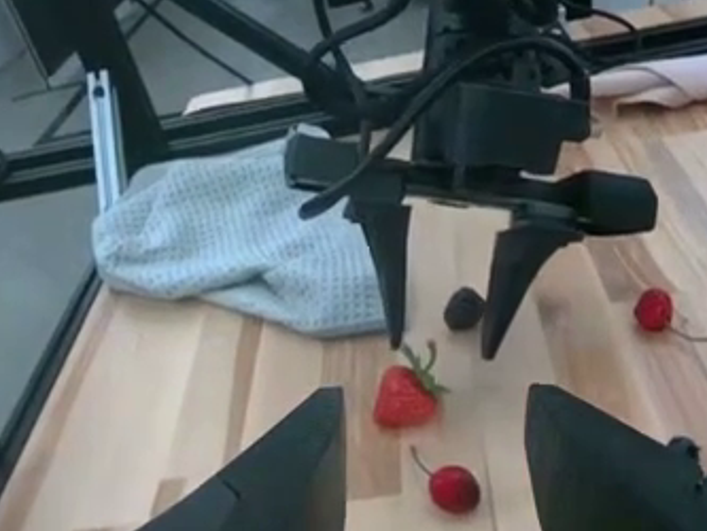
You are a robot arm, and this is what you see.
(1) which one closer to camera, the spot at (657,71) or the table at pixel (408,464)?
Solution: table at pixel (408,464)
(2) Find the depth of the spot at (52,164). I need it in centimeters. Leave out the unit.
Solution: 72.1
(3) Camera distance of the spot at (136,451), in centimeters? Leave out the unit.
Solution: 39.6
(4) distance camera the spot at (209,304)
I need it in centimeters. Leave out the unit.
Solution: 49.3
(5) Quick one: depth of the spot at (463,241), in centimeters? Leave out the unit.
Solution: 48.9
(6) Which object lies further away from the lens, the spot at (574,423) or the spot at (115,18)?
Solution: spot at (115,18)
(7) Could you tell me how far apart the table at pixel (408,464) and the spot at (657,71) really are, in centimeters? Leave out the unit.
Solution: 40.2
